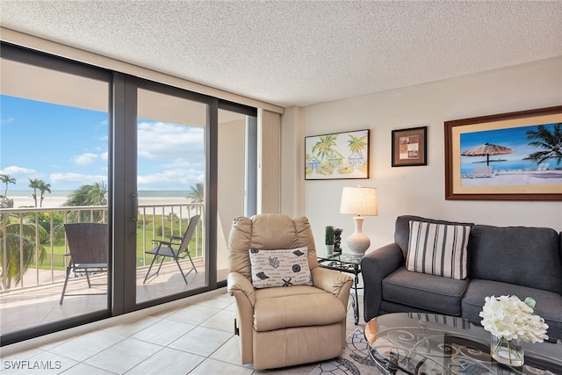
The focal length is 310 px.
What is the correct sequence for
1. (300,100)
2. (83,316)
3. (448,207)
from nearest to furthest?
1. (83,316)
2. (448,207)
3. (300,100)

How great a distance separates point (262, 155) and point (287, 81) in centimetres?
114

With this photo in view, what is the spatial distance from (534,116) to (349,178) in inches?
73.0

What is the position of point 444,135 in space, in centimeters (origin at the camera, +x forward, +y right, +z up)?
(318, 169, 53)

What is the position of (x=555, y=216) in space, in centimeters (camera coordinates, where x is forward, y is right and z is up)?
(266, 237, -25)

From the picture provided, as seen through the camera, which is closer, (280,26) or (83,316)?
(280,26)

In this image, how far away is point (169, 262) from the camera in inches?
145

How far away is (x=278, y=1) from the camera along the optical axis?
1858mm

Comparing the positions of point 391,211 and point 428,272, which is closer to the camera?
point 428,272

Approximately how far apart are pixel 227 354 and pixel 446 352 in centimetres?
148

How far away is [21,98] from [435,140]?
3961mm

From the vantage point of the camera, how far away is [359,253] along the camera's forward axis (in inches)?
126

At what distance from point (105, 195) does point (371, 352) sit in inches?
103

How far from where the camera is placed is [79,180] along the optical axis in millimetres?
2910

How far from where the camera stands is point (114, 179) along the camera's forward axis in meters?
2.82

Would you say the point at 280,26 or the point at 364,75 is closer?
the point at 280,26

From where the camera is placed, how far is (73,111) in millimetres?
3023

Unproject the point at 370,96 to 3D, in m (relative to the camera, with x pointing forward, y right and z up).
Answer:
(3.71, 1.07, 1.10)

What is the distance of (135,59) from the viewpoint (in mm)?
2703

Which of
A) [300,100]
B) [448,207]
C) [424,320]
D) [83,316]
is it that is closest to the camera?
[424,320]

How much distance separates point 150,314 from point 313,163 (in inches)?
102

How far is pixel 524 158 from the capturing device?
108 inches

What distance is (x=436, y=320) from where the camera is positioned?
2.04m
